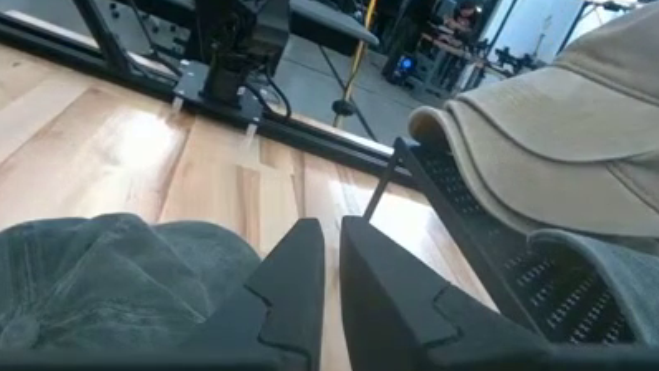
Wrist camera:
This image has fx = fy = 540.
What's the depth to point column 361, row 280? The depth is 0.090 m.
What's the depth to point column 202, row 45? The depth is 0.807 m.
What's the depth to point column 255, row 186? The depth is 0.599 m.
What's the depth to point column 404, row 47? The depth is 5.446 m.
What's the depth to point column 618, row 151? The depth is 0.347 m.
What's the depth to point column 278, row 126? The depth is 0.768 m.
